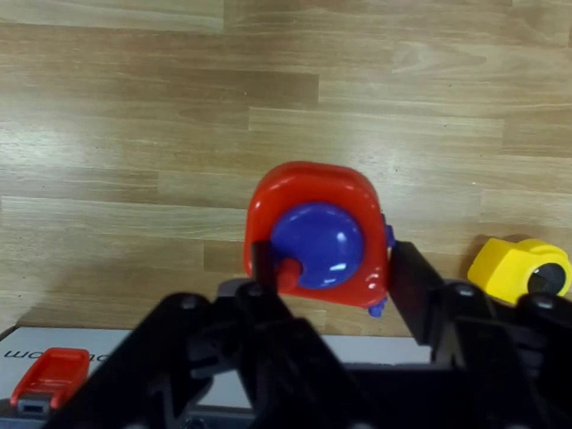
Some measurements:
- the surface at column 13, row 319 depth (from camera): 14.3in
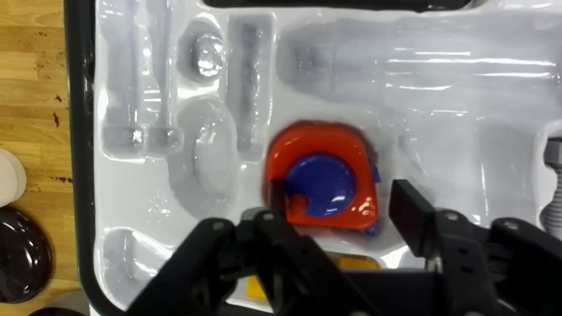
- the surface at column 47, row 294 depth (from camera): 15.5in
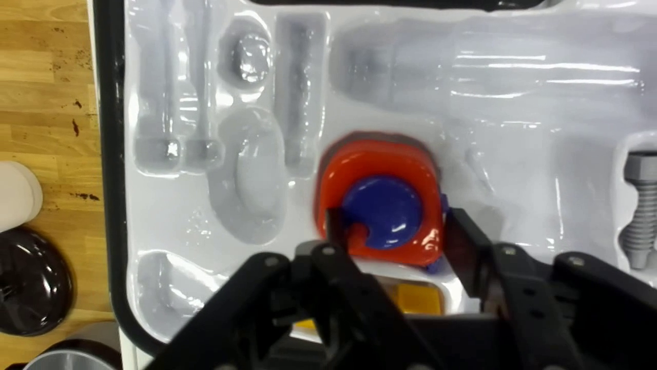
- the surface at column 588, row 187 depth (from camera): 6.9in
